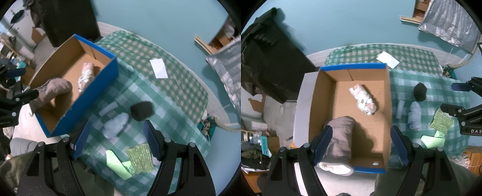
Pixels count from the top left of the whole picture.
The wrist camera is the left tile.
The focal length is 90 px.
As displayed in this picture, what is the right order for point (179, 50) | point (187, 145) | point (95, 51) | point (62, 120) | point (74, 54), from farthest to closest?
point (179, 50)
point (74, 54)
point (95, 51)
point (62, 120)
point (187, 145)

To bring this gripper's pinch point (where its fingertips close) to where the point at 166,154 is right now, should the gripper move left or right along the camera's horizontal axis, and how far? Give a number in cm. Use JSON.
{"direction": "right", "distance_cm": 3.8}

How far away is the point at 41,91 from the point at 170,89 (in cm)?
78.7

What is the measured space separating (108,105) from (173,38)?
0.692 m

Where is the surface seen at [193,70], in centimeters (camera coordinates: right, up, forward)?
(68.2, 23.7, 58.6)

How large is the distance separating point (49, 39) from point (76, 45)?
2.727 feet

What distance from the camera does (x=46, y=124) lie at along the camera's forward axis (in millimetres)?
232

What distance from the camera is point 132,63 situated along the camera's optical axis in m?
0.732

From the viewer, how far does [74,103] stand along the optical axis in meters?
0.214

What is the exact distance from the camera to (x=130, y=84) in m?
0.328

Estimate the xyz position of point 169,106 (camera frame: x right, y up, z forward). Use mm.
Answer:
(192, -31, 299)

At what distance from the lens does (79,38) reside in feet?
0.926

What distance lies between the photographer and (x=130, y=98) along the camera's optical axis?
0.317m

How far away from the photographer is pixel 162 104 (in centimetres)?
30.3

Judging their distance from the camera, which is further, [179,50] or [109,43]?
[109,43]

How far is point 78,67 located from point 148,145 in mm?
404

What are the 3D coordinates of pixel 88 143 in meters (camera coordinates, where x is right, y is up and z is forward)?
(-0.101, -0.163, 0.289)

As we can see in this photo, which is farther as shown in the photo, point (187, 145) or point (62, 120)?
point (62, 120)

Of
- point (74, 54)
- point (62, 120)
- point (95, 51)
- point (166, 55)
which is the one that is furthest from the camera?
point (166, 55)

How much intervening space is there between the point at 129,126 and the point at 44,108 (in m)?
0.331

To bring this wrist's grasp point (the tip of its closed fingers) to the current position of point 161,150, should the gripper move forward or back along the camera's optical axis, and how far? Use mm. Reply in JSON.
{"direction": "back", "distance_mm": 66}

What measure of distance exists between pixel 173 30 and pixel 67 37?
97.6 centimetres

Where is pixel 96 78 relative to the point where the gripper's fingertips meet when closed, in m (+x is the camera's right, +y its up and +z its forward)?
(-0.051, 0.084, 0.099)

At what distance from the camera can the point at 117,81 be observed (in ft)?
1.097

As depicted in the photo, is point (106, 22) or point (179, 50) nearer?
point (179, 50)

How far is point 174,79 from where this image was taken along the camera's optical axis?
2.154ft

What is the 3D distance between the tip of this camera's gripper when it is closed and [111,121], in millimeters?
143
